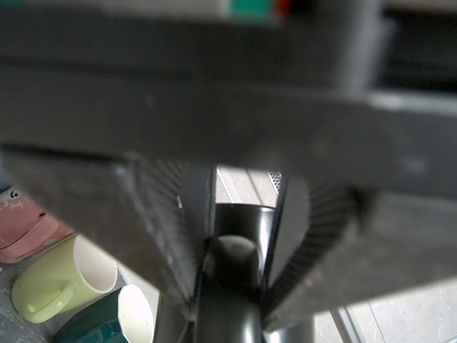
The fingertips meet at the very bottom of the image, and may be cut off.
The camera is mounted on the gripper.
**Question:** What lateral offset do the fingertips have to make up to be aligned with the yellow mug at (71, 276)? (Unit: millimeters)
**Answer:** 181 left

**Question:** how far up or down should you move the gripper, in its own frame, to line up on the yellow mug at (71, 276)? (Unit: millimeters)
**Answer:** 135 down

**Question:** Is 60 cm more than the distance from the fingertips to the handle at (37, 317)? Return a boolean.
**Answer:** True

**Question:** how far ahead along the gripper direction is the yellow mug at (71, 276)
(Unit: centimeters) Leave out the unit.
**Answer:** 16.1

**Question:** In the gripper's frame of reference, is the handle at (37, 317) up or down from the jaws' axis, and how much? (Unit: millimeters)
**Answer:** 172 down

